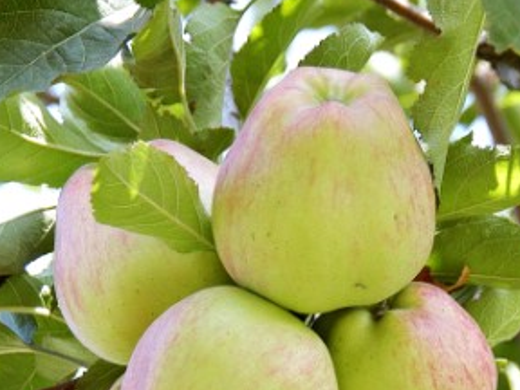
- camera-to-apple cluster distance: 614 mm
- the green apple at (324,194) camera depth: 624 mm
- distant one of the spot at (383,235), the spot at (226,85): the spot at (226,85)
- the spot at (300,269) depth value: 625 mm
